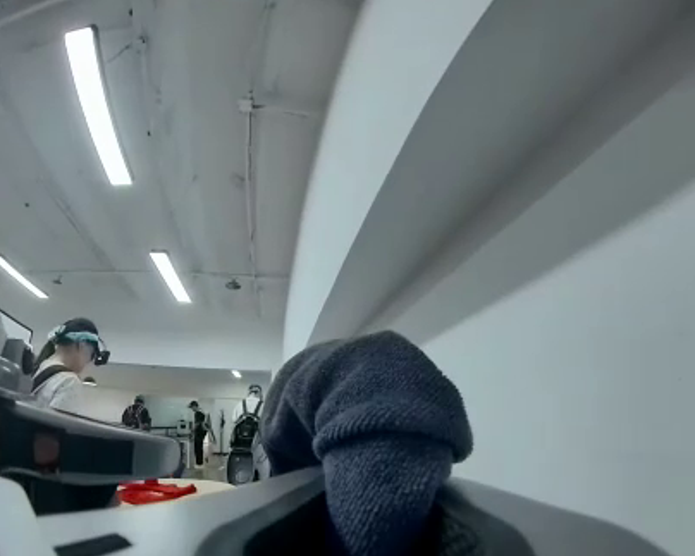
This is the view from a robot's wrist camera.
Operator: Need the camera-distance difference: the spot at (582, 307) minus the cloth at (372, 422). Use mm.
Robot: by 152 millimetres
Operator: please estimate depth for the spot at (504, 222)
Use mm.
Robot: Roughly 352 millimetres.
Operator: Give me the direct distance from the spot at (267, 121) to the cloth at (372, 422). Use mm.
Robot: About 2188 millimetres.
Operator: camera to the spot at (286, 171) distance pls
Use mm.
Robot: I'd say 2200 millimetres.
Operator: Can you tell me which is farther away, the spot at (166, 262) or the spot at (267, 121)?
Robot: It would be the spot at (166, 262).
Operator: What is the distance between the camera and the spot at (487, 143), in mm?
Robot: It's about 283 millimetres away.
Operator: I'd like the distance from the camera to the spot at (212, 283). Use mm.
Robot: Roughly 3601 millimetres.
